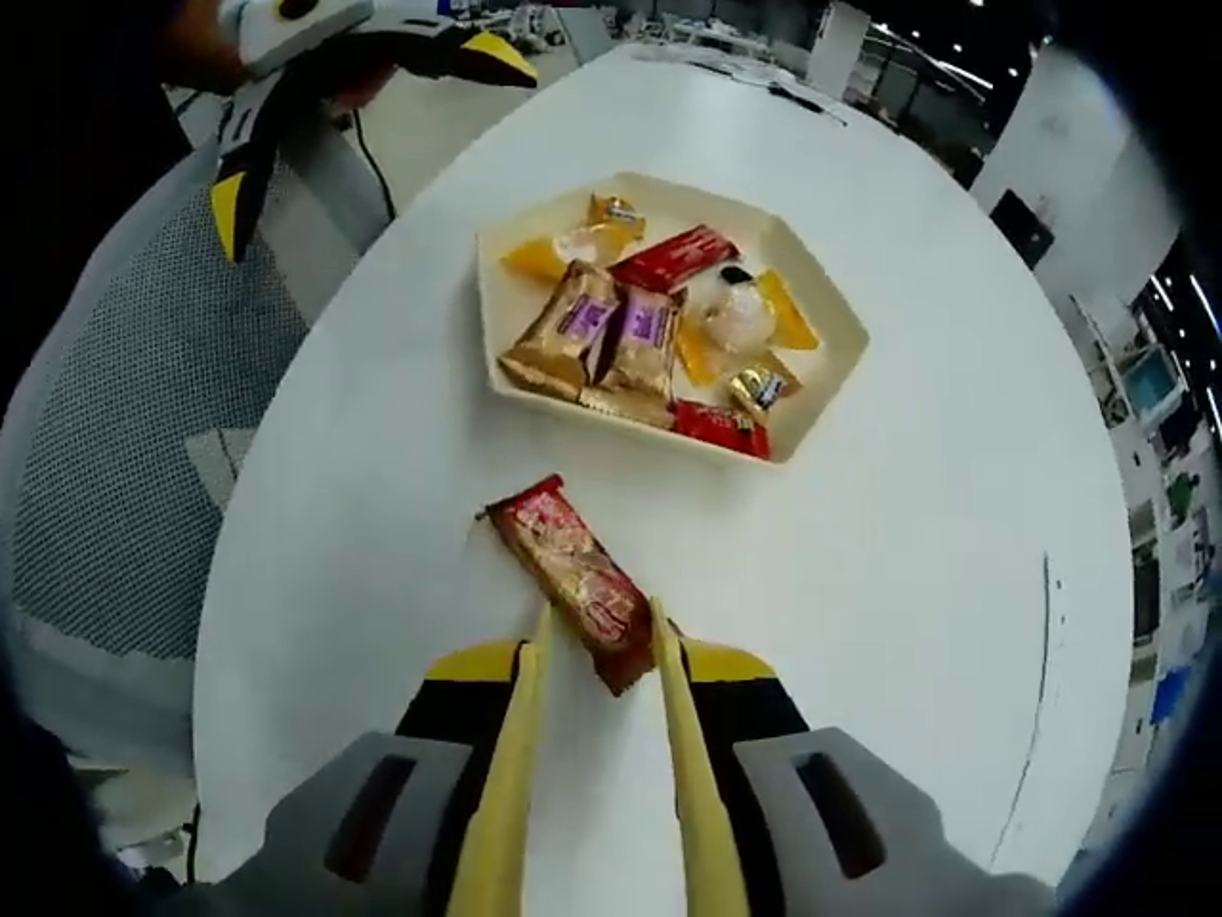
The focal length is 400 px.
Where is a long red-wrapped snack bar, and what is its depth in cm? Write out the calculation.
Position in the image: (569, 585)
Opposite edges: (553, 601), (610, 560)
Size in pixels = √((610 - 553)² + (601 - 560)²) = 70 px
True size ≈ 2.6 cm
Distance = focal length · true size / size in pixels = 400 · 2.6 / 70 = 14.9 cm
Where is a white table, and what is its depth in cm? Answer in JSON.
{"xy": [917, 537], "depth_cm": 17.2}
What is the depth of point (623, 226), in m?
0.216
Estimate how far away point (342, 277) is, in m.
0.240
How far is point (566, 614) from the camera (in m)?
0.142
